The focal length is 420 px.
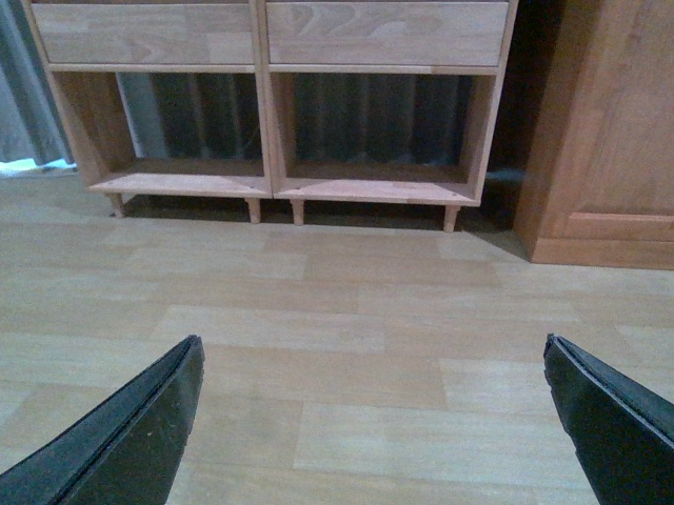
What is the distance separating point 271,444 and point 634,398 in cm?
64.9

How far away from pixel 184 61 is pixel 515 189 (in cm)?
96.5

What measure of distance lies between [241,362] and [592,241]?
90.8 centimetres

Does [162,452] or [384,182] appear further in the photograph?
[384,182]

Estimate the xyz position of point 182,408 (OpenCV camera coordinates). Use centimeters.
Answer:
(-3.3, 3.2, 8.8)

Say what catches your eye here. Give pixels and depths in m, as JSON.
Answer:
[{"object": "shelf", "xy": [268, 184], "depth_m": 1.245}]

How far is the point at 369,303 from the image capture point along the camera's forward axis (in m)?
0.940

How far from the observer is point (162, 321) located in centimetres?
88.7

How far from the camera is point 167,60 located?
3.472ft

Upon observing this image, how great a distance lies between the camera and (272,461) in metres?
0.623

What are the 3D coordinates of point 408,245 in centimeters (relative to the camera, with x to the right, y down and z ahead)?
(19.1, -3.2, 113.2)

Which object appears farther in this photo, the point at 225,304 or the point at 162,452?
the point at 225,304

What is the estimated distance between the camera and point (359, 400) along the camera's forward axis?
2.350 feet

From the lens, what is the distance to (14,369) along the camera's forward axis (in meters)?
0.766

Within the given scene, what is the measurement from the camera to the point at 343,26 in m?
0.988

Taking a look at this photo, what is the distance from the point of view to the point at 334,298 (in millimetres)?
953

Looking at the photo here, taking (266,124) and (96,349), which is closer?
(96,349)

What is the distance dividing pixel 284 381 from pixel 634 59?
96.8 cm
